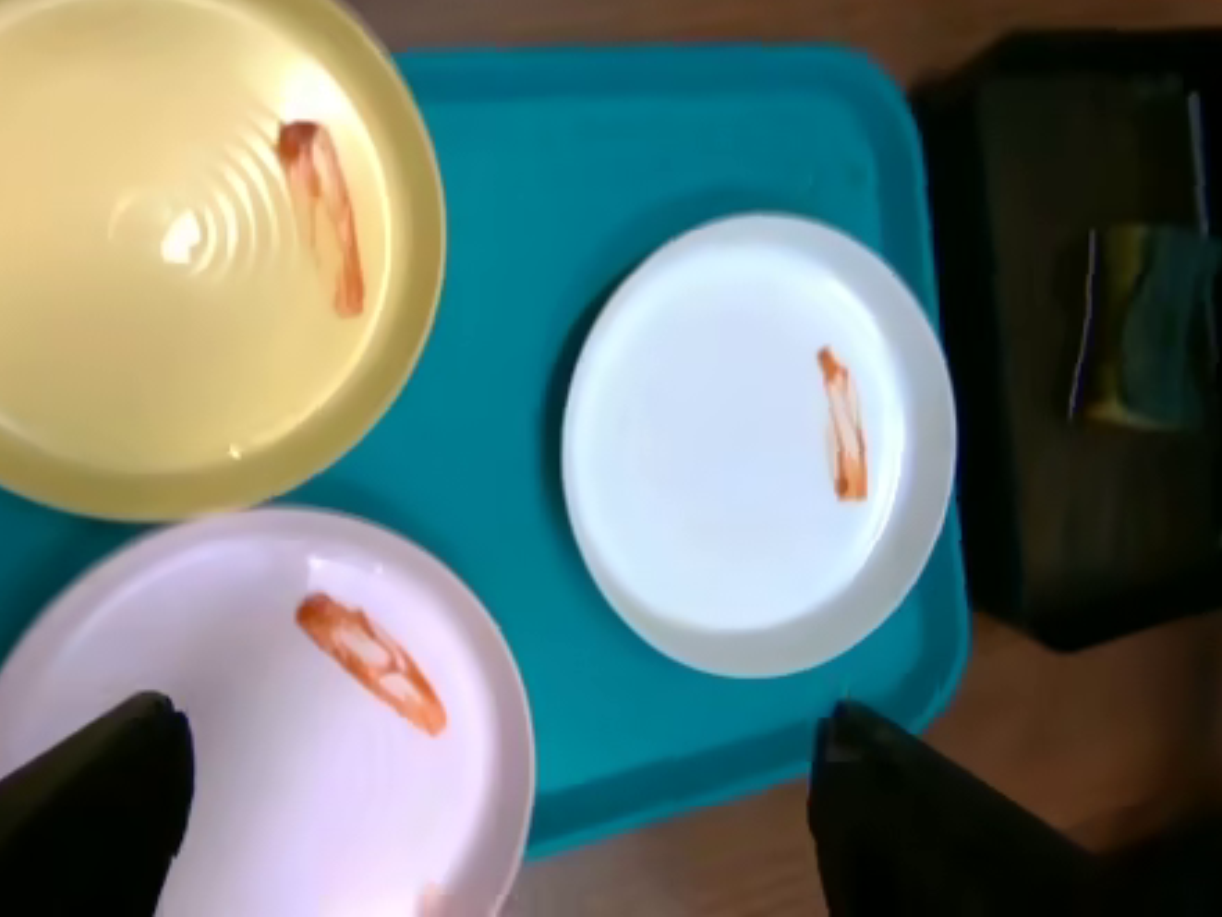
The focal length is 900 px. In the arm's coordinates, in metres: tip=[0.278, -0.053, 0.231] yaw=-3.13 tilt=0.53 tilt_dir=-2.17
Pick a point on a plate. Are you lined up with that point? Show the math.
Plate: pixel (757, 416)
Where the gripper would land: (292, 498)
Error right in the picture: about 0.193 m
Error up in the picture: about 0.028 m
Picture right, in the arm's axes = (cos(yaw), sin(yaw)) = (cos(-3.13), sin(-3.13)) = (-1.000, -0.012)
Picture up, in the arm's axes = (-sin(yaw), cos(yaw)) = (0.012, -1.000)
Move = error right * picture right + error up * picture up = 0.193 * (-1.000, -0.012) + 0.028 * (0.012, -1.000) = (-0.193, -0.030) m
Target = tip + move = (0.278, -0.053) + (-0.193, -0.030) = (0.085, -0.083) m
Length of the move = sqrt((-0.193)^2 + (-0.030)^2) = 0.195 m
Lined up (within 0.02 m)? 0.195 >= 0.02, so no
